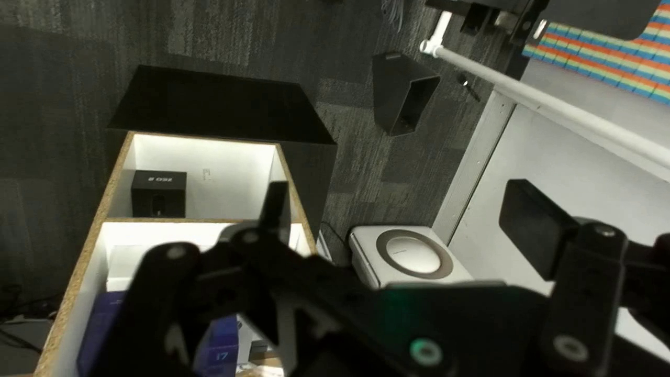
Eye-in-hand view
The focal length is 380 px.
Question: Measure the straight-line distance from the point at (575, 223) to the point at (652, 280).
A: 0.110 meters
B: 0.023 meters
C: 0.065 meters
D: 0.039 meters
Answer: B

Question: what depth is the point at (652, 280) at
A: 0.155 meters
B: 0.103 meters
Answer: B

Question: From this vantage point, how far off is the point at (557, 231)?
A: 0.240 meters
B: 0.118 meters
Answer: B

